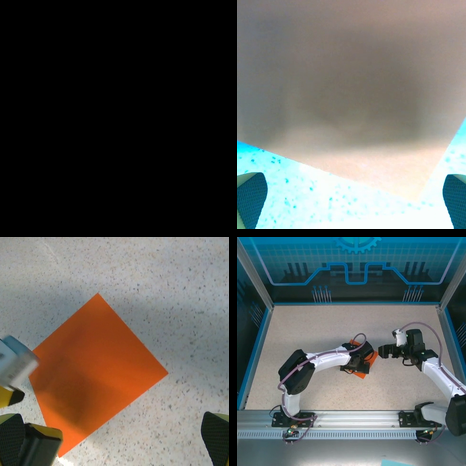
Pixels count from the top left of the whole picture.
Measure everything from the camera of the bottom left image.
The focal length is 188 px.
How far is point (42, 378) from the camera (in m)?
0.317
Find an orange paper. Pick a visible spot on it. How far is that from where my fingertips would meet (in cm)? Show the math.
Where the fingertips would meet: at (113, 422), depth ~ 9.3 cm
Orange paper: at (96, 370), depth ~ 28.0 cm
Forward = object depth - fingertip depth = 28.0 - 9.3 = 18.7 cm
Right of the fingertips ~ -2.3 cm
Down from the fingertips ~ -0.9 cm
Distance = sqrt(forward**2 + right**2 + down**2) = sqrt(18.7**2 + (-2.3)**2 + (-0.9)**2) = 18.9 cm
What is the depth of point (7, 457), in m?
0.080
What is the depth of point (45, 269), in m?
0.420
